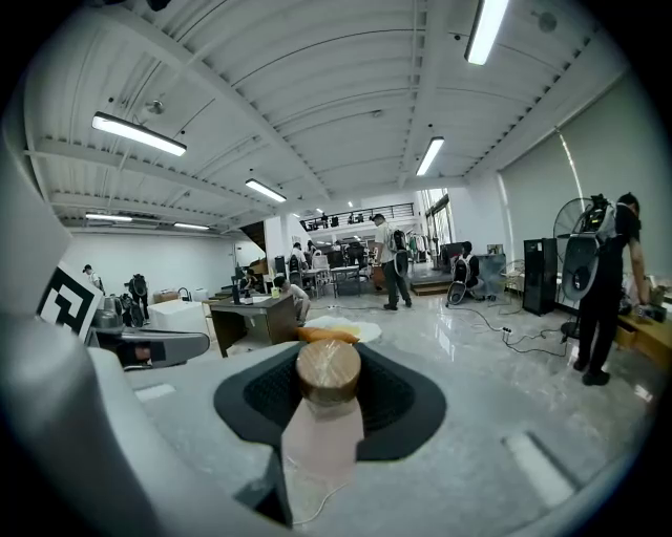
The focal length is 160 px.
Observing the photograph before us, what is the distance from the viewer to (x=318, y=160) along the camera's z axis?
8.466ft

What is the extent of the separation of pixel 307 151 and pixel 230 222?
4.272 m

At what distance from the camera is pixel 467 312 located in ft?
6.500

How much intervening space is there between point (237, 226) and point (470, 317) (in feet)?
21.709

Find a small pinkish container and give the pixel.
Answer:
[322,442]

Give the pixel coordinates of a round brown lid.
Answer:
(328, 372)

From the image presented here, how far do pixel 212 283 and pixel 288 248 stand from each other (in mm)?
3361

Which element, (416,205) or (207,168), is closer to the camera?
(207,168)

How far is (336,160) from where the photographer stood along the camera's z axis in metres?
2.637

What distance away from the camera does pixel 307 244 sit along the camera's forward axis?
6144 millimetres

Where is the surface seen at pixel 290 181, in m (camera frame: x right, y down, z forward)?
(-0.943, -1.838, 3.217)

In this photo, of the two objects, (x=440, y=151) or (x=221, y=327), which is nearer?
(x=221, y=327)

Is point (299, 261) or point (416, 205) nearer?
point (299, 261)

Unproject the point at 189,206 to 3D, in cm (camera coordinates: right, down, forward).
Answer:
(-375.2, -154.0, 316.5)

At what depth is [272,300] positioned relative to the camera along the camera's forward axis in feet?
4.500

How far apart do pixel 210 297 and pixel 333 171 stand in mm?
5811

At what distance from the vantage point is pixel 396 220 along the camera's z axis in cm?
574.2

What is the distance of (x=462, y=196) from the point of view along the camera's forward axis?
347.3 centimetres

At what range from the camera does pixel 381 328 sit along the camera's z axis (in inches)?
81.97
